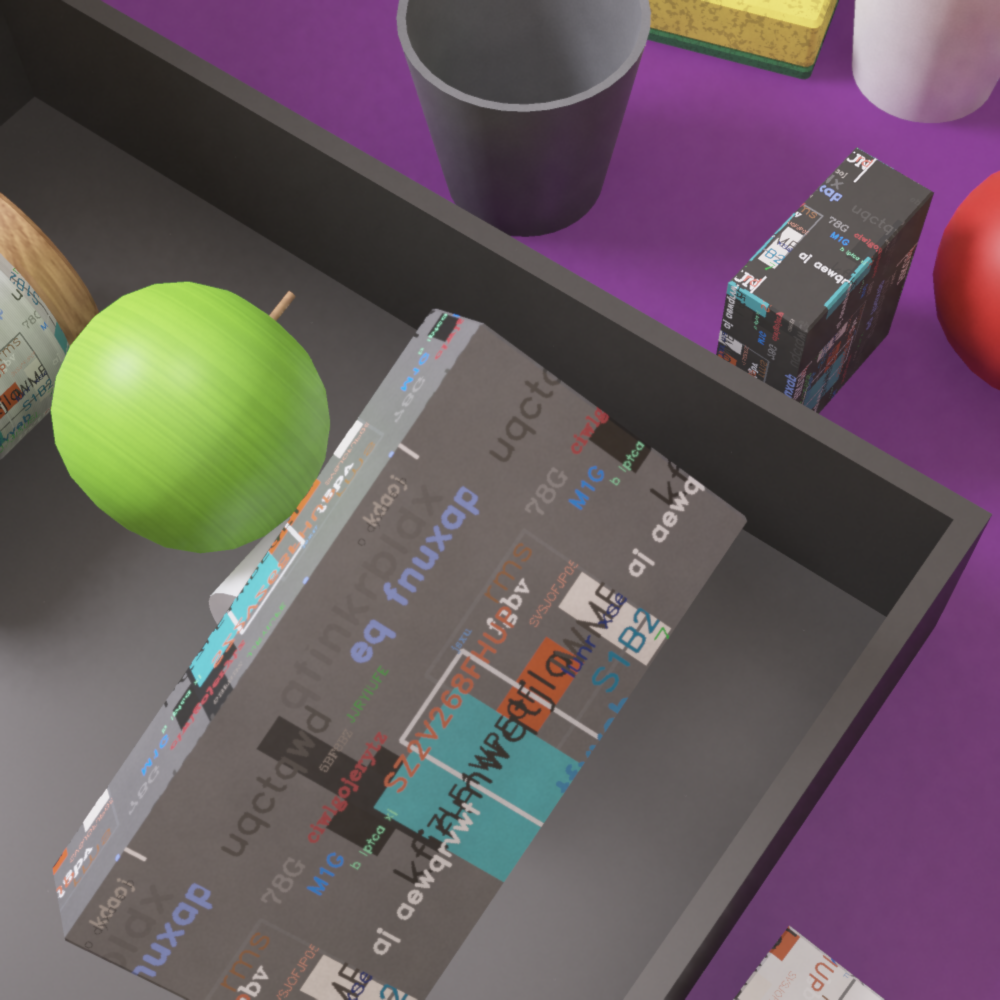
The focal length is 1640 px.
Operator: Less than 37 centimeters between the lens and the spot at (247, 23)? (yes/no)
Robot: no
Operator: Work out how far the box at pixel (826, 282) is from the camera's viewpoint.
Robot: approx. 49.3 centimeters
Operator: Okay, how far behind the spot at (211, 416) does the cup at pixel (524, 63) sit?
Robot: approx. 17.8 centimeters
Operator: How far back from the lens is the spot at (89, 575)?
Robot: approx. 53.4 centimeters
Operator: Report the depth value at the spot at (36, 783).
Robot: approx. 50.0 centimeters
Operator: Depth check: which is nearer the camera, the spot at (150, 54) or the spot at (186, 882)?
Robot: the spot at (186, 882)
